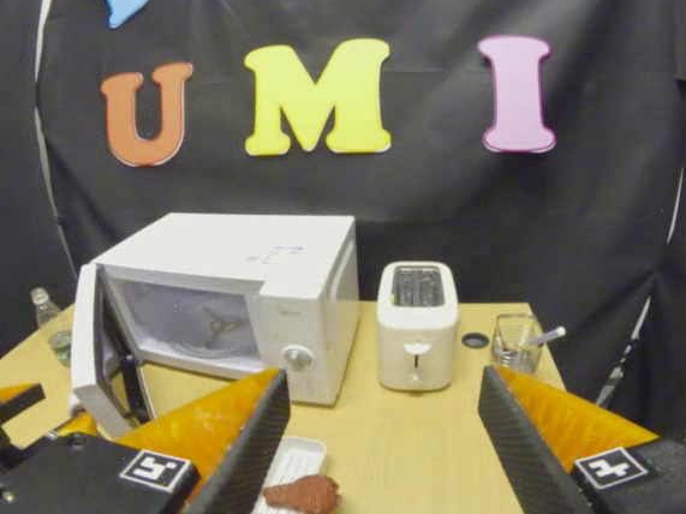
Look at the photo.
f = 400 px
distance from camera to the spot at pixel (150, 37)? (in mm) 800
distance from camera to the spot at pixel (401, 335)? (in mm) 570
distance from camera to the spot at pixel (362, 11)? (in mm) 739
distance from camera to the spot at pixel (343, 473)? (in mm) 460
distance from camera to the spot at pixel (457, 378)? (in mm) 642
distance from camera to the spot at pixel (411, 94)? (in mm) 804
